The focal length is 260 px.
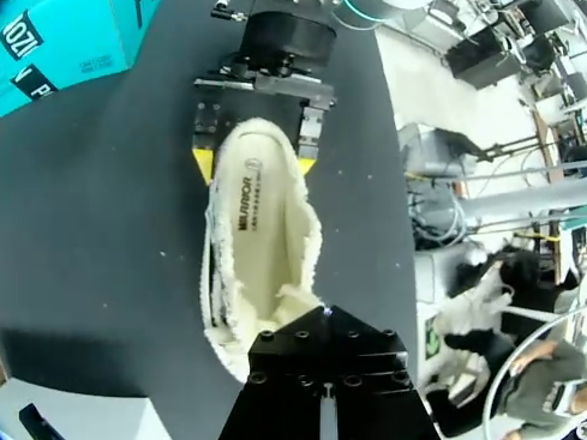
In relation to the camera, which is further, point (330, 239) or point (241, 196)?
point (330, 239)

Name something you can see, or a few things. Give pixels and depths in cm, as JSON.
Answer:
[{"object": "shoe", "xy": [256, 235], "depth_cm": 24.1}]

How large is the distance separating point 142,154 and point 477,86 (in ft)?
8.241

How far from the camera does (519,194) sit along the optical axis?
0.689 meters

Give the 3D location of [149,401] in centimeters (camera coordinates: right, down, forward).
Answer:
(-17.6, 20.5, 20.2)

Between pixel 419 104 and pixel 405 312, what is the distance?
1.537m

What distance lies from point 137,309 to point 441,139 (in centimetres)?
120.2

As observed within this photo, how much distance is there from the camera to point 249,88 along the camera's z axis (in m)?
0.209

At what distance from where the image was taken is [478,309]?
4.554 feet

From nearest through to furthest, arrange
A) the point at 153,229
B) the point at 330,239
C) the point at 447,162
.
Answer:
the point at 153,229
the point at 330,239
the point at 447,162

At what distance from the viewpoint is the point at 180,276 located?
0.779ft

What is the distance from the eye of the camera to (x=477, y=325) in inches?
54.00

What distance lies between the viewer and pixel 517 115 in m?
2.078

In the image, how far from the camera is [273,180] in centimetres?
24.7

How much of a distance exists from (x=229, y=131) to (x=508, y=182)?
7.871ft

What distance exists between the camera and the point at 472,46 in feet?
4.106

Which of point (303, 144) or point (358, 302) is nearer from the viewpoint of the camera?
point (303, 144)

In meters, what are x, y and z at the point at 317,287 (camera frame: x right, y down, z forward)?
(0.027, 0.077, 0.283)
